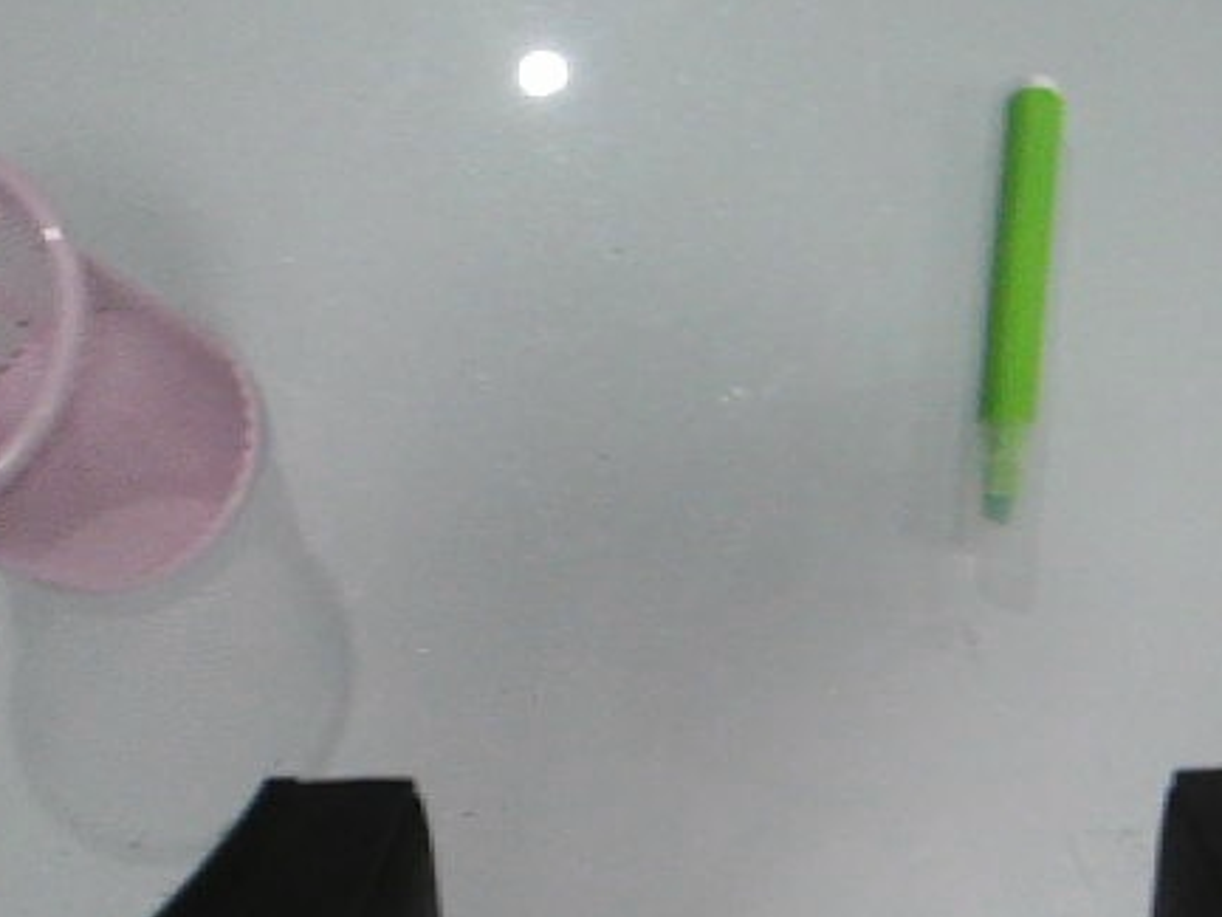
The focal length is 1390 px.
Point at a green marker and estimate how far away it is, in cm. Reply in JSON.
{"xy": [1034, 114], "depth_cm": 36.9}
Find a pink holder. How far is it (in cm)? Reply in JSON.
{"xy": [60, 430], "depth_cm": 29.1}
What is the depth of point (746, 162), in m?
0.39
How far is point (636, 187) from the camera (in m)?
0.39
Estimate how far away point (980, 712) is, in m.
0.35
